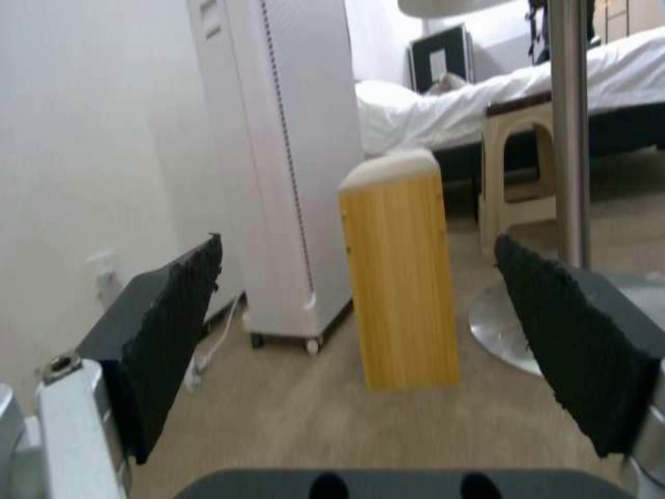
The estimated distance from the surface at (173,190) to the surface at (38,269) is 0.499 m.
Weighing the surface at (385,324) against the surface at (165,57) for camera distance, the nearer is the surface at (385,324).
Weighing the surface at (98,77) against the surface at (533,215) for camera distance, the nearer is the surface at (98,77).
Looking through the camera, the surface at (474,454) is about 0.633 m away.
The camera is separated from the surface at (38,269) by 0.932 m.
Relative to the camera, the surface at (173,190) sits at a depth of 1.340 m.
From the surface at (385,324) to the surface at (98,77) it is 1.111 m.
